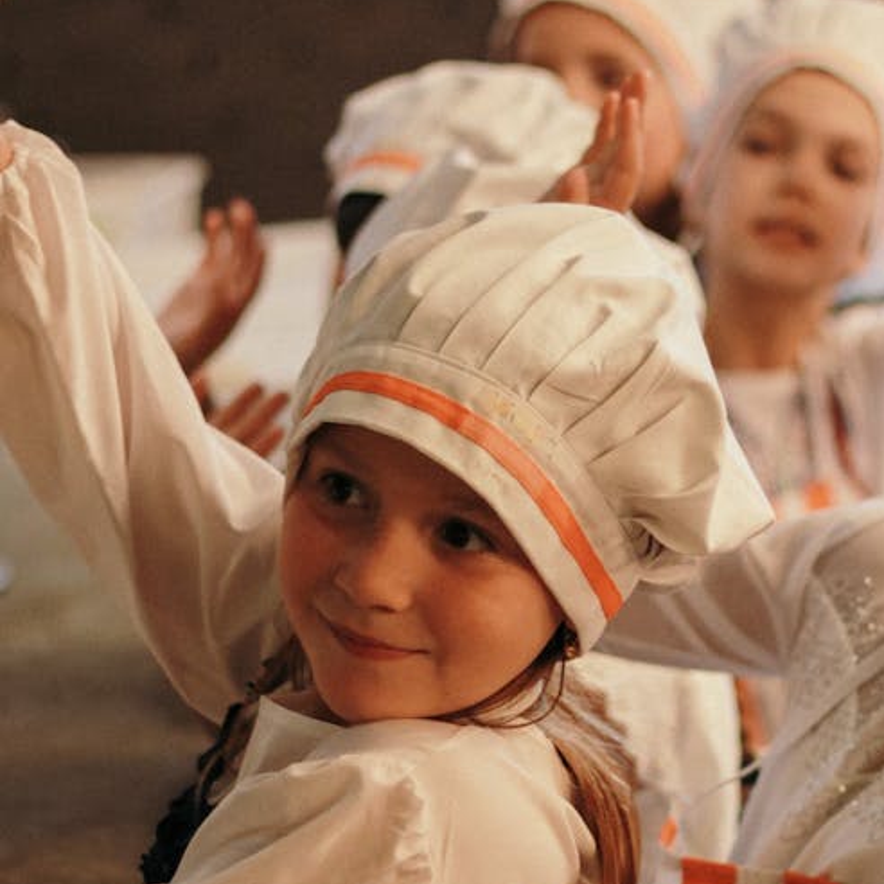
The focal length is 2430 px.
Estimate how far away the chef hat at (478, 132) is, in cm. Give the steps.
Edges: (324, 151), (594, 119)
True size ≈ 27.7 cm
Size in pixels = √((594 − 324)² + (151 − 119)²) = 272 px
Depth = focal length × true size ÷ size in pixels = 2430 × 27.7 ÷ 272 = 247.5 cm
